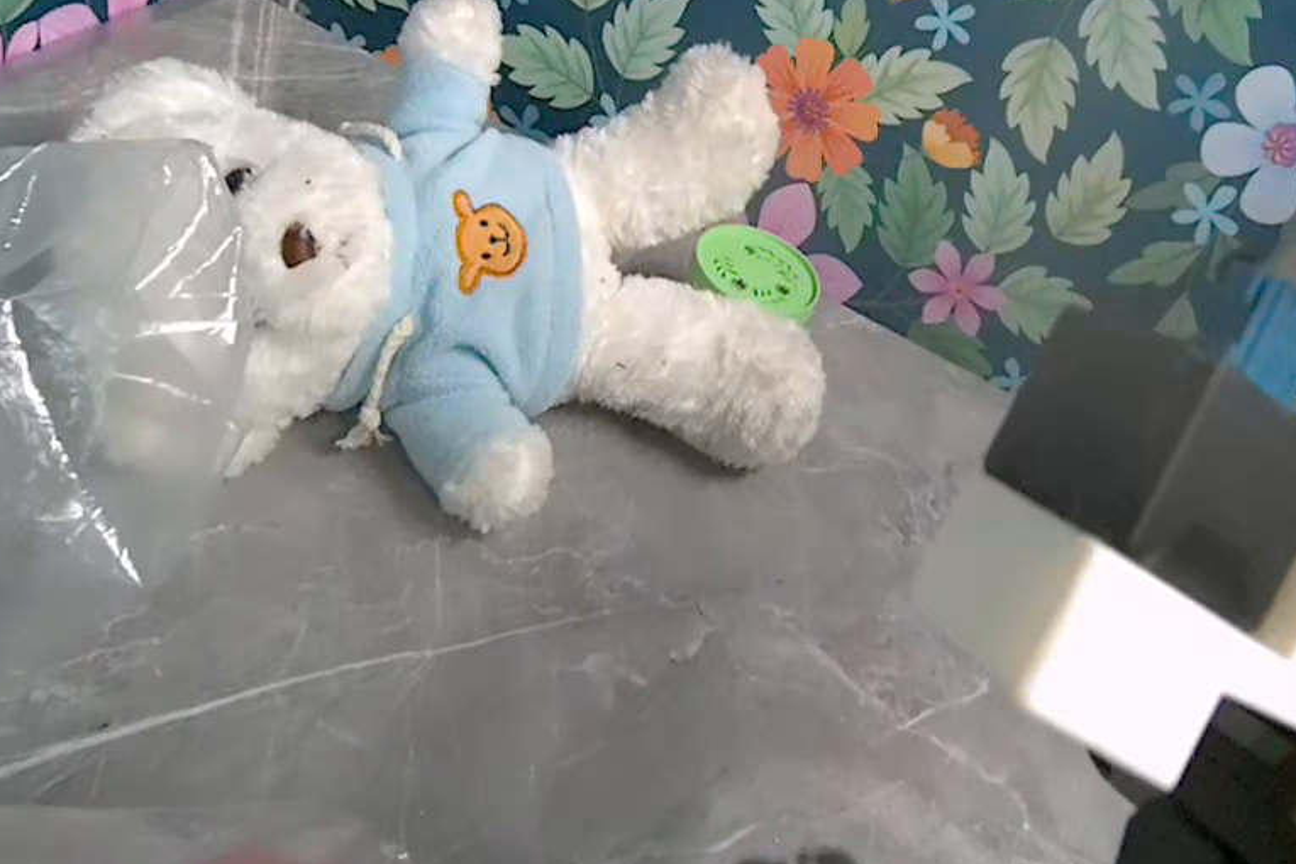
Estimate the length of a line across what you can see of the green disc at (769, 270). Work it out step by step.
Real span ≈ 6.7 cm
Endpoints: (696, 245), (819, 288)
Apparent span = √((819 - 696)² + (288 - 245)²) = 130 px
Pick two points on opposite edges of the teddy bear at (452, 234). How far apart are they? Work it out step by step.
Real span ≈ 20.4 cm
Endpoints: (403, 26), (521, 519)
Apparent span = √((521 - 403)² + (519 - 26)²) = 507 px
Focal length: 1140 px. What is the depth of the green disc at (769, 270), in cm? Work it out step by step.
Depth = focal length × real span / apparent span = 1140 × 6.7 / 130 = 58.8 cm
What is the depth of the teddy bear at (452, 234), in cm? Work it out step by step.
Depth = focal length × real span / apparent span = 1140 × 20.4 / 507 = 45.9 cm
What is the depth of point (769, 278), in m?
0.575
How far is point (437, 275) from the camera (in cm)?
45.1
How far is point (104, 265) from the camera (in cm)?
27.5
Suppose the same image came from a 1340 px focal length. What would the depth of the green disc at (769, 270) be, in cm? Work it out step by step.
Depth = focal length × real span / apparent span = 1340 × 6.7 / 130 = 69.1 cm
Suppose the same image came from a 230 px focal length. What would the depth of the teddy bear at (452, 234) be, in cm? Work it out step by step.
Depth = focal length × real span / apparent span = 230 × 20.4 / 507 = 9.3 cm
